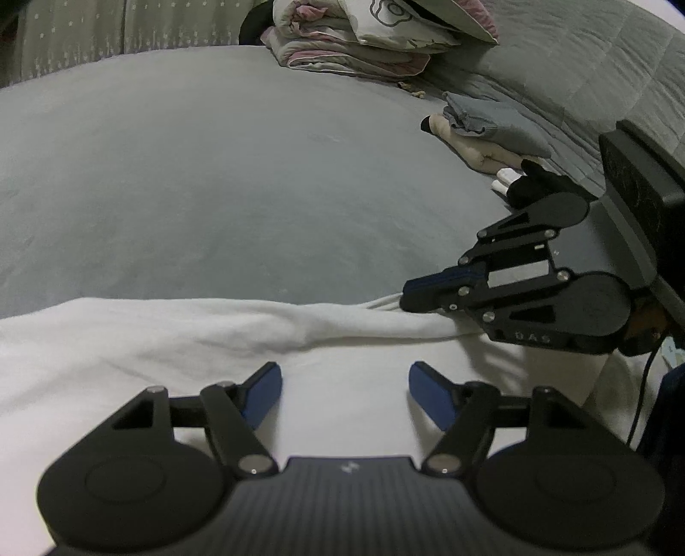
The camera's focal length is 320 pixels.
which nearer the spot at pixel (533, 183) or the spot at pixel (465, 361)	The spot at pixel (465, 361).
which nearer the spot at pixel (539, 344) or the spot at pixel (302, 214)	The spot at pixel (539, 344).
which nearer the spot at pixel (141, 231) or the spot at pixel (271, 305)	The spot at pixel (271, 305).
